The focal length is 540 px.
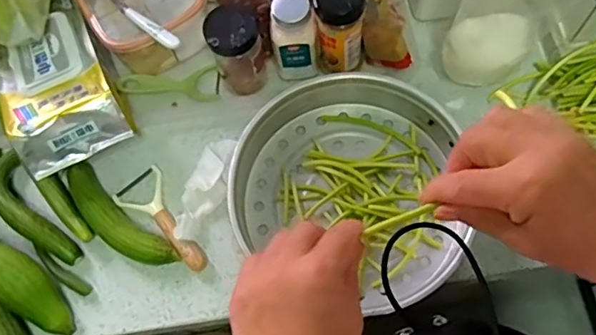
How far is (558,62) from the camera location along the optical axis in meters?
0.632

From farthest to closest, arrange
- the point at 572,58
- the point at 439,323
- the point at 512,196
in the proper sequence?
the point at 572,58 → the point at 439,323 → the point at 512,196

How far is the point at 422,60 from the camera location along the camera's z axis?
2.179 feet

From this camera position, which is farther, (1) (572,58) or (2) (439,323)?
(1) (572,58)

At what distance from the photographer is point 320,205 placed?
0.613 meters

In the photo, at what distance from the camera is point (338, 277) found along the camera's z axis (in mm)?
313

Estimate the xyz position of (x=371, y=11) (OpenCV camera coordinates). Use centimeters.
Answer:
(8.3, -17.9, 60.9)

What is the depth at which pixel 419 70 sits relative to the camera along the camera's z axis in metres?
0.660

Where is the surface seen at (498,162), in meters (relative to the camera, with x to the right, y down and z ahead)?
(0.116, -0.003, 0.309)

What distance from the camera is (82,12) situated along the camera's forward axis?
24.48 inches

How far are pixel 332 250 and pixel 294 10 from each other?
0.339 meters

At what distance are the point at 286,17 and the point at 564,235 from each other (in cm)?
38.0

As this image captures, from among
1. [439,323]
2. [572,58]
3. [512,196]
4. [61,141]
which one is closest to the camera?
[512,196]

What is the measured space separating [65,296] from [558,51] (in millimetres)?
631

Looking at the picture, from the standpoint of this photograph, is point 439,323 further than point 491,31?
No

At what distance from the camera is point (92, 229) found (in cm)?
60.1

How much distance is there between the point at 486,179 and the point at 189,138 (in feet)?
1.409

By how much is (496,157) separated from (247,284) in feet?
0.542

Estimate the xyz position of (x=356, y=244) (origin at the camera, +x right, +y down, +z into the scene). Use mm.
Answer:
(37, 49, 342)

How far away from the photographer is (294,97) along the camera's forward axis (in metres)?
0.602

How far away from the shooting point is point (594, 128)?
0.604 m

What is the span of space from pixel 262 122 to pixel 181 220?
0.458 feet

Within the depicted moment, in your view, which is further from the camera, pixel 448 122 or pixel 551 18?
pixel 551 18
